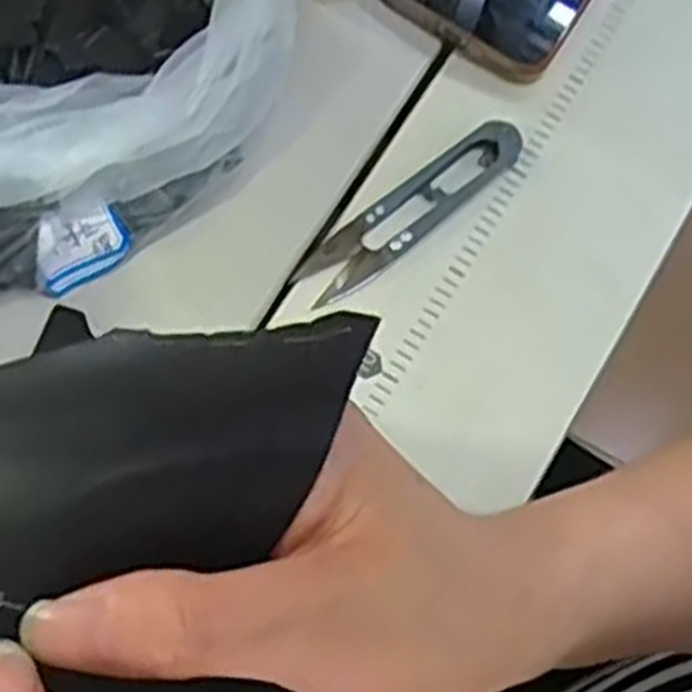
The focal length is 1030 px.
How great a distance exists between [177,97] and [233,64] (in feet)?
0.08

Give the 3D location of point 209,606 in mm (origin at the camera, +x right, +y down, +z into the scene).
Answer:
(-26, 50, 195)

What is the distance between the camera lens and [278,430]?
216 millimetres

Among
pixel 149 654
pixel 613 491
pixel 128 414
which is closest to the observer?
pixel 149 654

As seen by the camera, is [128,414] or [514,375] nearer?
[128,414]

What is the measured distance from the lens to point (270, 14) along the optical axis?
1.172 ft

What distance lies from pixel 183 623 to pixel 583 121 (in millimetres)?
296

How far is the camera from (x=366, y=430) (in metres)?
0.22

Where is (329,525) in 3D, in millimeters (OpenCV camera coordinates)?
(-3, 37, 212)

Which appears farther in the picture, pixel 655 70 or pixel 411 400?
pixel 655 70

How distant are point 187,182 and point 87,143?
4.8cm

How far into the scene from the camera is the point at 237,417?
21.7cm

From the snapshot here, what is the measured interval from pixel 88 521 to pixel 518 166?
25.8 centimetres

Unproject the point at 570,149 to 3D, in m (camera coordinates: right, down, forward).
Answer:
(0.088, -0.076, 0.414)

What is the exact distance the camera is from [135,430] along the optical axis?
215 millimetres

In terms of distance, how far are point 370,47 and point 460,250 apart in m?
0.09

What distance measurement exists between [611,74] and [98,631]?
32.1 cm

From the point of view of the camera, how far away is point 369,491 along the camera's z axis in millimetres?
218

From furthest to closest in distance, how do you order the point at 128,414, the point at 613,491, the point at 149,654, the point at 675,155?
the point at 675,155 > the point at 613,491 > the point at 128,414 > the point at 149,654

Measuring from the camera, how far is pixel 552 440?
0.36 meters

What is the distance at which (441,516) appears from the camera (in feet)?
0.75

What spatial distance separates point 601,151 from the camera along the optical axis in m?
0.41

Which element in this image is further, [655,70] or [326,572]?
[655,70]
